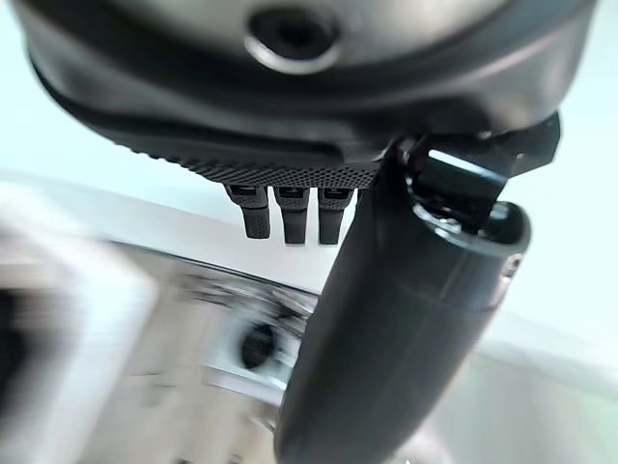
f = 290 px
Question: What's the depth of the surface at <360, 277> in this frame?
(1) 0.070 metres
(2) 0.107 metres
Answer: 1

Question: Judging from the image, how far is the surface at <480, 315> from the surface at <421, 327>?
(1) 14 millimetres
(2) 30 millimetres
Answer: 1

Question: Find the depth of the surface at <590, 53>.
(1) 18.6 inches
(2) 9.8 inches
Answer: 2

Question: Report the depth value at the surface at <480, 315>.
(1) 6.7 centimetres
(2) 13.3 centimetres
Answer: 1

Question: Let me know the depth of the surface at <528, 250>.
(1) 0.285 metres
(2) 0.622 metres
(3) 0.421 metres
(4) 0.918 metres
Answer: 1

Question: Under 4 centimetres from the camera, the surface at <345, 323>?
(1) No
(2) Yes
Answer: 1

